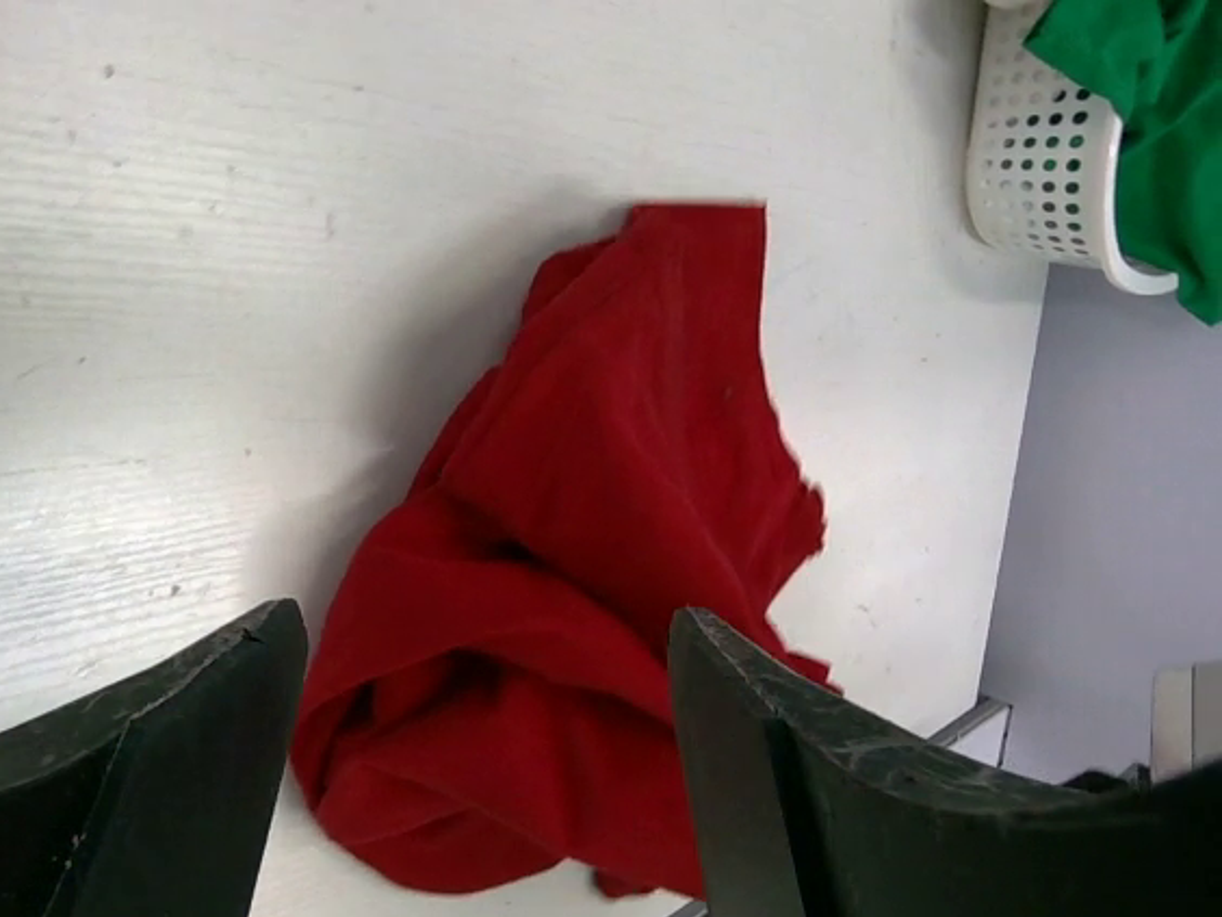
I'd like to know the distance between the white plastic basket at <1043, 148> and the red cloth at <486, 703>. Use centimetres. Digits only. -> 45.0
